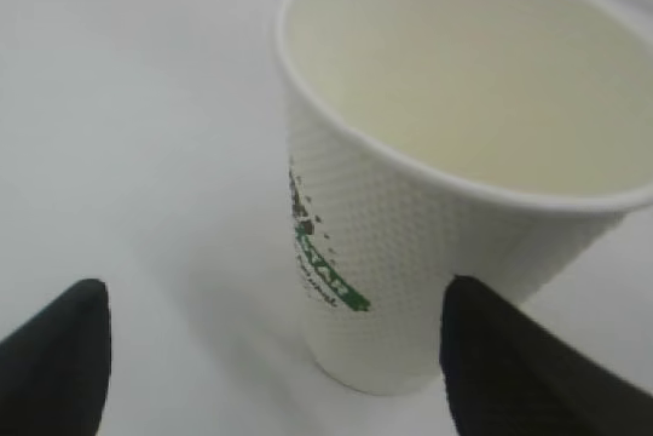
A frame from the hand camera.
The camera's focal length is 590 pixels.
**Describe the move, relative to the hand, that would put the fingertips at the white paper cup at x=449, y=187.**
30mm to the right, 31mm up, 3mm back

